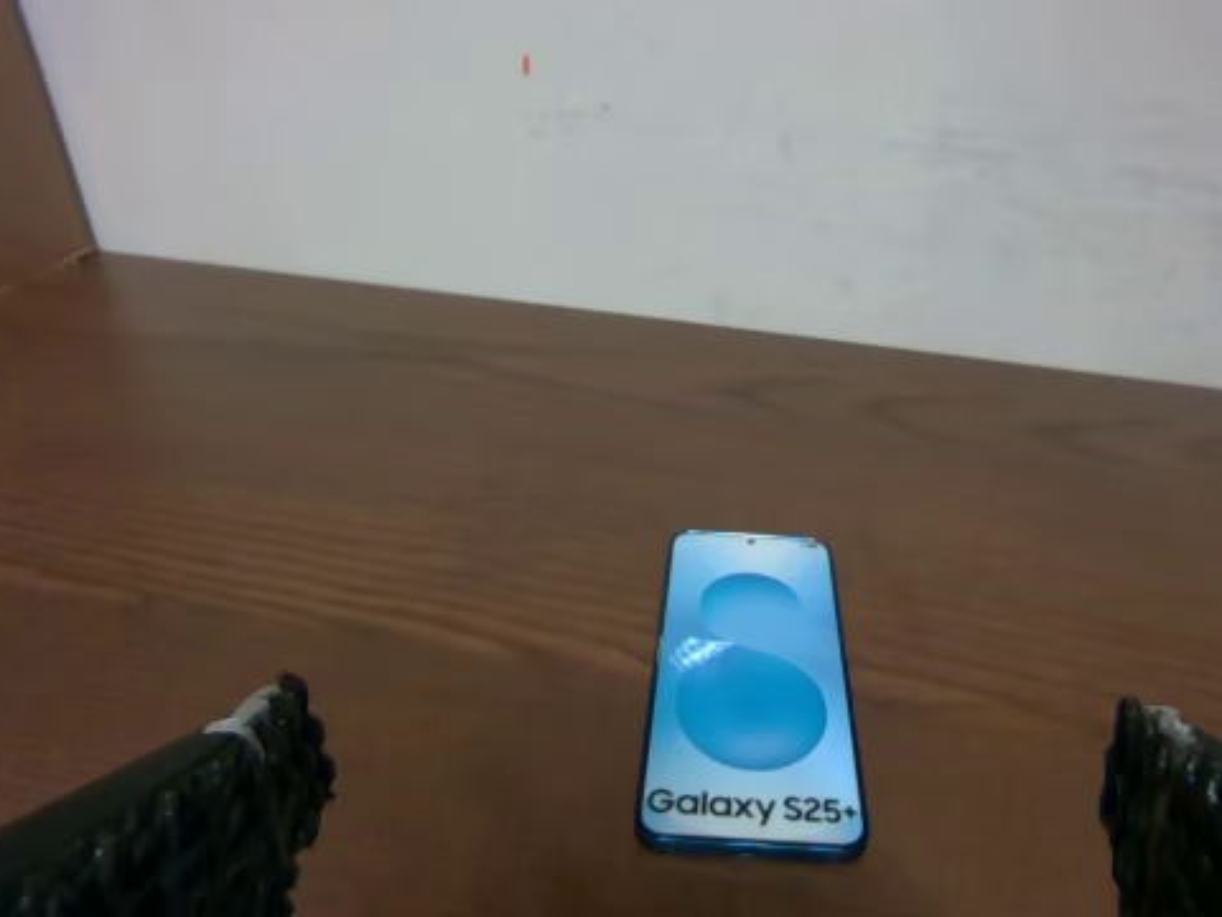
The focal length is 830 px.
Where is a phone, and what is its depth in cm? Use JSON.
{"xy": [752, 773], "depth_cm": 28.0}
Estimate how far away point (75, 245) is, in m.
0.64
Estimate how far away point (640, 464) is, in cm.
45.7
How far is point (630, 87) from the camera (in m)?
0.55
